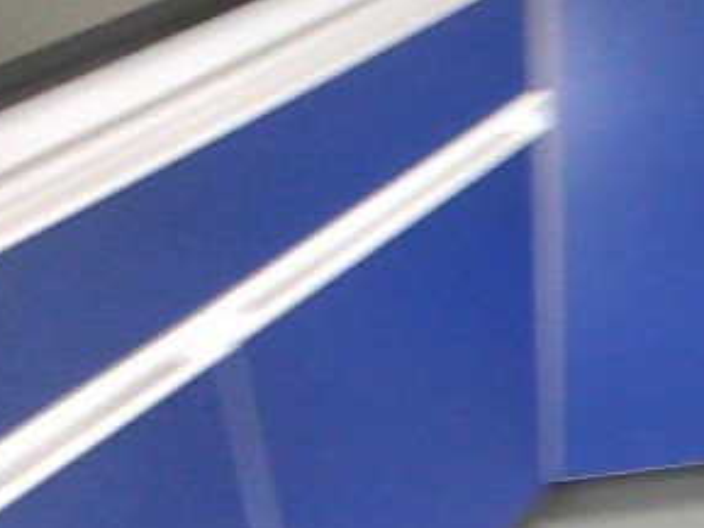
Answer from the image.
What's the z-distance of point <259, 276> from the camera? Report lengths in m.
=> 0.793
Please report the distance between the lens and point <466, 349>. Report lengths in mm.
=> 1038
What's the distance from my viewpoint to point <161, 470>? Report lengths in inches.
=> 30.0
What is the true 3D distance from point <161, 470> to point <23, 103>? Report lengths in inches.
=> 10.2
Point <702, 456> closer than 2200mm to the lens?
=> yes
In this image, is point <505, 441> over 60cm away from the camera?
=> yes
